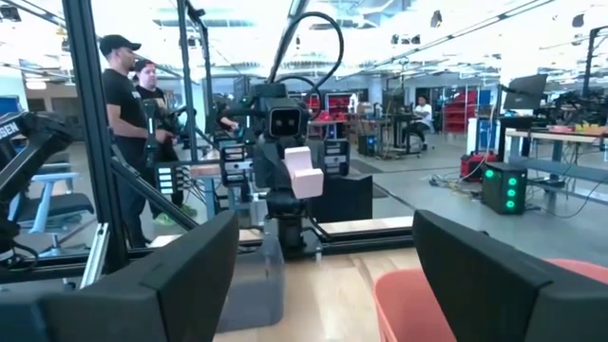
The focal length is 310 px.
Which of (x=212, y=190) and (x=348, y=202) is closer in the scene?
(x=212, y=190)

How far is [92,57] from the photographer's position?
1.822 feet

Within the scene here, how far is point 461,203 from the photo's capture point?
142.14 inches

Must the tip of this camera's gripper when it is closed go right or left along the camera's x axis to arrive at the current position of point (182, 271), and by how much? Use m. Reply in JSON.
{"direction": "left", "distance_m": 0.036}

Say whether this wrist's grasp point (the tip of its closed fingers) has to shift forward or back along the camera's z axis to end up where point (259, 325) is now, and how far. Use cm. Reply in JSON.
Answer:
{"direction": "forward", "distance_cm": 33.6}

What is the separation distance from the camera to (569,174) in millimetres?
2927

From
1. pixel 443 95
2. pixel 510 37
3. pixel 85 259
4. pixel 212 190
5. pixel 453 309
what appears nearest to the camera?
pixel 453 309

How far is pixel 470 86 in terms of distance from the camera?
5148 millimetres

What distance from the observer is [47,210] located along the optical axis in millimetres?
2072

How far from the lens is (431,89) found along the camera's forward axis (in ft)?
17.30

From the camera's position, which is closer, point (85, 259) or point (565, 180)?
point (85, 259)

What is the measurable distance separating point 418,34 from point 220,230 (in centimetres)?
569.4

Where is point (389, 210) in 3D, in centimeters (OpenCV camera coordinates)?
(94.8, 44.9, 334.3)

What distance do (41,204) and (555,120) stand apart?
4.65m

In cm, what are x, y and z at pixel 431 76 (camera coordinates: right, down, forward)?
(220.6, -158.7, 523.2)

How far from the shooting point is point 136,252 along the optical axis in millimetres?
659

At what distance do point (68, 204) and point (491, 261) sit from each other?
8.945ft

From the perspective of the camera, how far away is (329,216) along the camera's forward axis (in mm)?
2623

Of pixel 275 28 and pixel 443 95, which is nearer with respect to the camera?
pixel 275 28

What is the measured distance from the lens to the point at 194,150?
204.3cm

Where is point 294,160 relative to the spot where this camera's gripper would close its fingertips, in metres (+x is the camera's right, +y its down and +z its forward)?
(-0.021, -0.030, 0.287)

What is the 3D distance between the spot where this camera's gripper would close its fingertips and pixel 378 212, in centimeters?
330.9

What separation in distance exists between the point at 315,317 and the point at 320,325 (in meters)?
0.02

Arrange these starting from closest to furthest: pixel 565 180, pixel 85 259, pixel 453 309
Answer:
pixel 453 309, pixel 85 259, pixel 565 180

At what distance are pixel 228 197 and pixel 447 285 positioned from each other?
2.92m

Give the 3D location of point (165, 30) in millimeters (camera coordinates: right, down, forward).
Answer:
(-1933, -1948, 4292)

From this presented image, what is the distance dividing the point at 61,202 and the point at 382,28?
4.84 meters
